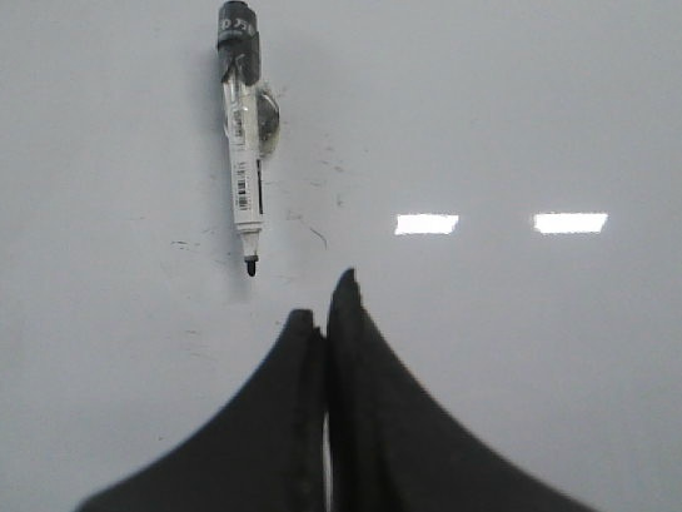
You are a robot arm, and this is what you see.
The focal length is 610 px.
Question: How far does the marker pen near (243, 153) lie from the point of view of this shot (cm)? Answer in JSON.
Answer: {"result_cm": 30.0}

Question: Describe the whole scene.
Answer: A white marker with a dark end and a dark tip is held against a smooth white board, pointing downward. The board has a few dark smudges and two bright rectangular reflections on the right. The dark, blurry fingers of a gripper rise from the bottom of the view.

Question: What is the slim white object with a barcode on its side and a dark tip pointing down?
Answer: It is a marker pen.

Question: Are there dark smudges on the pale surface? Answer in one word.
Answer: Yes

